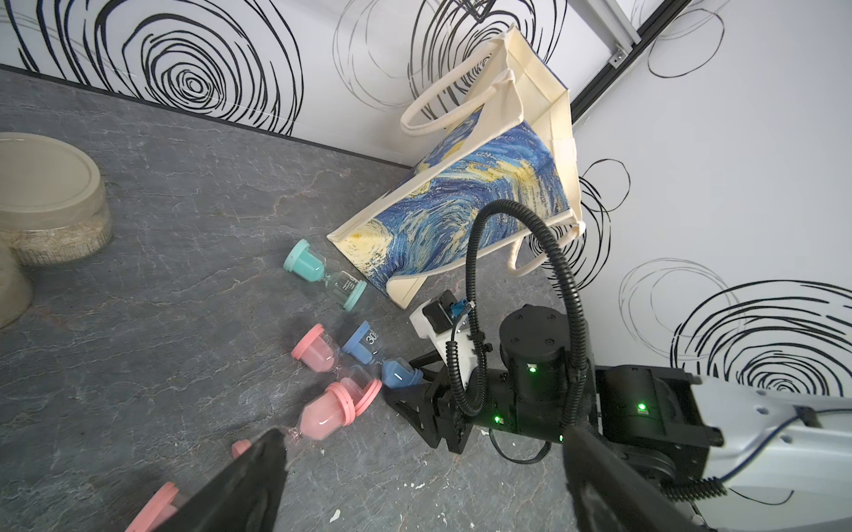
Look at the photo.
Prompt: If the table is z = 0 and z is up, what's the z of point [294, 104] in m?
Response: 0.033

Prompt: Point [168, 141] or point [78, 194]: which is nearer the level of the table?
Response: point [168, 141]

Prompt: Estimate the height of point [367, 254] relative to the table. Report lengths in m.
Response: 0.020

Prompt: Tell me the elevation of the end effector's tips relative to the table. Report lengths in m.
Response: 0.262

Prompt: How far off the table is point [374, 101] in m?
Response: 0.088

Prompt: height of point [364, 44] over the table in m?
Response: 0.164

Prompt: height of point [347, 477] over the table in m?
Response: 0.000

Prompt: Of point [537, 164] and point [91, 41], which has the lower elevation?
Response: point [91, 41]

